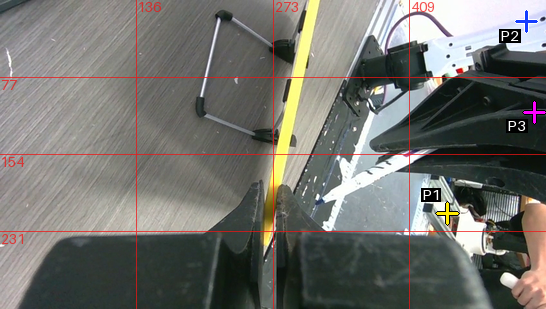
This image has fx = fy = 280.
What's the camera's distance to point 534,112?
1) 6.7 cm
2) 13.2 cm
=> 2
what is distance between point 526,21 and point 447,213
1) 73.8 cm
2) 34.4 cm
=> 1
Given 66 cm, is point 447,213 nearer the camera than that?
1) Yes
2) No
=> 2
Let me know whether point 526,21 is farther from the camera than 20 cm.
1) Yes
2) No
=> 1
